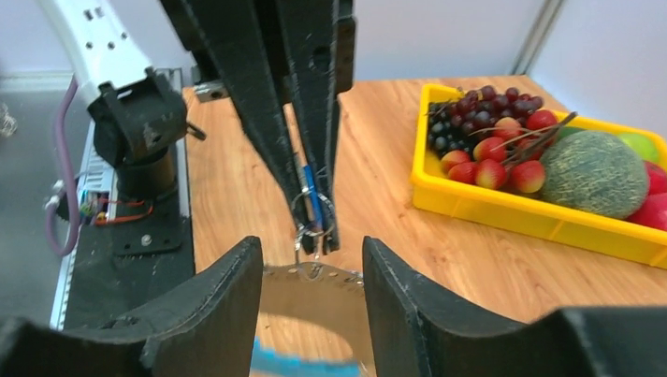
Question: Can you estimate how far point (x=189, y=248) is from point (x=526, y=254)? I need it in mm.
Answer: 401 mm

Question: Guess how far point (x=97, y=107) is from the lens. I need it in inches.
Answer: 14.7 in

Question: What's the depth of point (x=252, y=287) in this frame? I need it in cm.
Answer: 12.3 cm

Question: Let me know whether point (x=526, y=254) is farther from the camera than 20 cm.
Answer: Yes

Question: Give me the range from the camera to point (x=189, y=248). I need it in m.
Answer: 0.432 m

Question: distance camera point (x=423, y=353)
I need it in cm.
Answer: 7.1 cm

